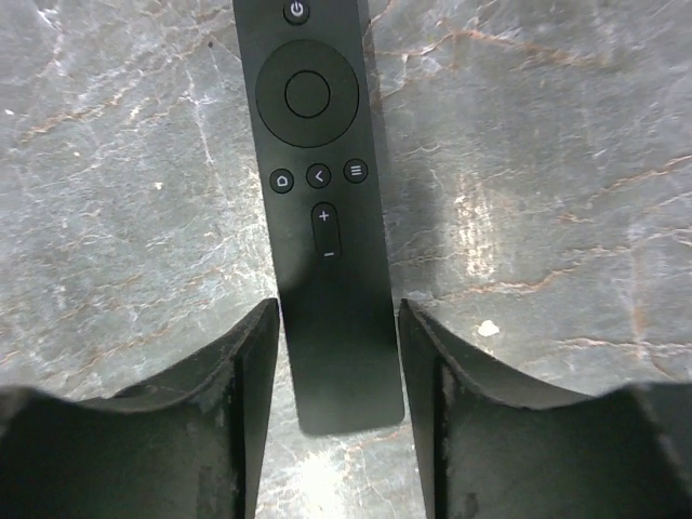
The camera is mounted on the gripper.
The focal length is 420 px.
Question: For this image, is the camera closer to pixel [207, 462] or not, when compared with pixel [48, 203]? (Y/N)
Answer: Y

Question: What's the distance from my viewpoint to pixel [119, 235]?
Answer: 16.6 cm

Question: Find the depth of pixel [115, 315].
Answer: 17.5 cm

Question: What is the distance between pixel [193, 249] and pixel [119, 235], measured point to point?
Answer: 3.1 cm

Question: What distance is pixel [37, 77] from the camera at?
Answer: 15.4 cm

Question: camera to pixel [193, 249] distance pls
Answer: 16.4 cm

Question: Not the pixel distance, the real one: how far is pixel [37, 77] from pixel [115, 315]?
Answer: 9.5 cm

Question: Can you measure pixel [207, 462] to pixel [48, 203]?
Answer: 14.6 cm

